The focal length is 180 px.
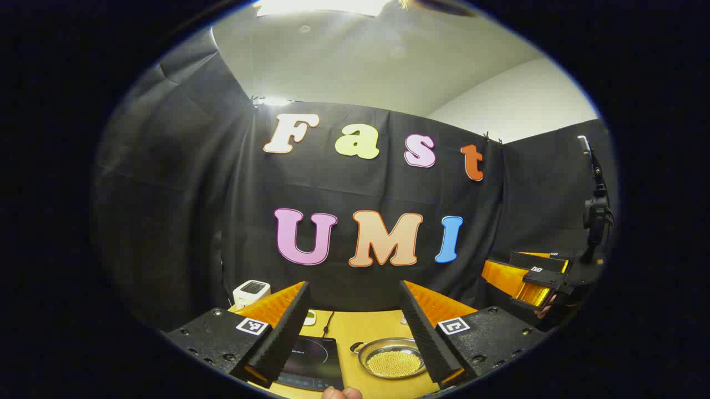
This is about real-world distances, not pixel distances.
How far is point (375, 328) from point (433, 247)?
0.54 metres

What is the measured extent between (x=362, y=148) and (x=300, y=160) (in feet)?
1.10

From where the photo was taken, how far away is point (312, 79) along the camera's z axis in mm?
1961

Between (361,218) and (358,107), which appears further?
(358,107)

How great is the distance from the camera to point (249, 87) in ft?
6.00

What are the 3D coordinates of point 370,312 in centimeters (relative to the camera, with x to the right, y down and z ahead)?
(8.3, 65.4, 75.5)

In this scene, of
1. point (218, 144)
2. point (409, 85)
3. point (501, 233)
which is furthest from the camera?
point (409, 85)

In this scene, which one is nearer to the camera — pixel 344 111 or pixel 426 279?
pixel 426 279

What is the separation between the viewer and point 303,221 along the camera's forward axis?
79.2cm

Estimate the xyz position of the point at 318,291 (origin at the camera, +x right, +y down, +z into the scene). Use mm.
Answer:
(-179, 498, 758)

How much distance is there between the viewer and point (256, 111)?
35.93 inches

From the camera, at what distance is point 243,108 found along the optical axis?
2.532ft

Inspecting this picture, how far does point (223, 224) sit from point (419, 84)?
3.09m

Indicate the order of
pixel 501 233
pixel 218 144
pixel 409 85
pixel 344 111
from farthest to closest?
pixel 409 85 → pixel 344 111 → pixel 501 233 → pixel 218 144

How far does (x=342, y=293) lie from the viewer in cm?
76.4

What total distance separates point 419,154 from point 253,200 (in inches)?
37.22

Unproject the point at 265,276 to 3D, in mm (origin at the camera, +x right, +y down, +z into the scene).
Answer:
(-452, 425, 738)

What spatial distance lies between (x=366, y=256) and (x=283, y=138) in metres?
0.84

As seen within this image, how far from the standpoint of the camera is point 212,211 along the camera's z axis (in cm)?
66.7

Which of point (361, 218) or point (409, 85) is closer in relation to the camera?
point (361, 218)

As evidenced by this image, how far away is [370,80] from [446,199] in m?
2.41

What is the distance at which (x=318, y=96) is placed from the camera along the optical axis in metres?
2.35

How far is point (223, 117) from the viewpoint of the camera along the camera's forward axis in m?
0.62
